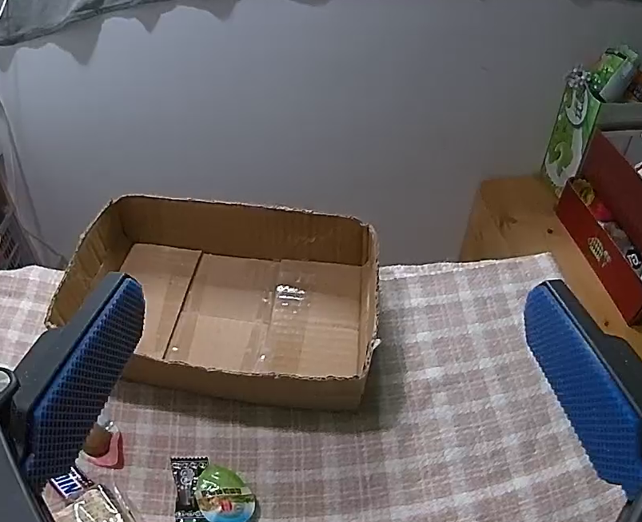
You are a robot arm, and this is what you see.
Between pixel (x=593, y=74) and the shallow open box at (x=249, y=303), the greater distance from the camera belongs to pixel (x=593, y=74).
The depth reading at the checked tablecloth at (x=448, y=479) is 34.5 cm.
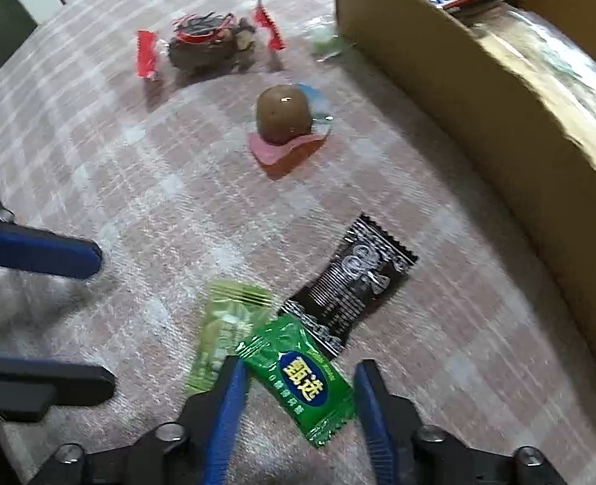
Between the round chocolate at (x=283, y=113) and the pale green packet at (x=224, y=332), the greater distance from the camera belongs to the round chocolate.
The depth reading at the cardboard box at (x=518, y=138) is 10.4 cm.
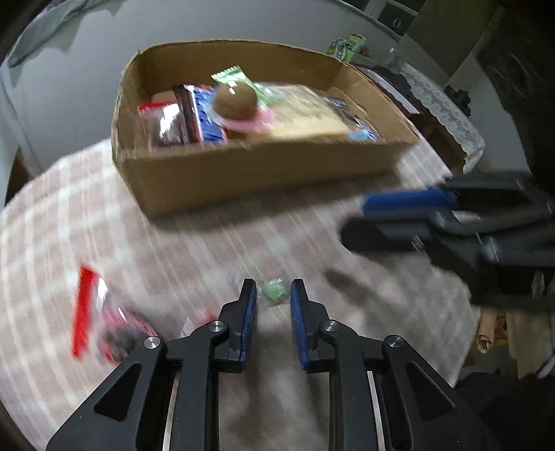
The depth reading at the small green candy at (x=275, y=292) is 13.1 cm.
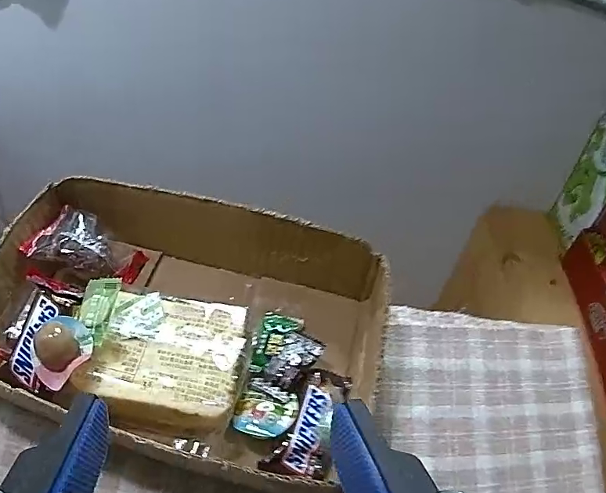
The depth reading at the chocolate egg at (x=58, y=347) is 24.9 cm.
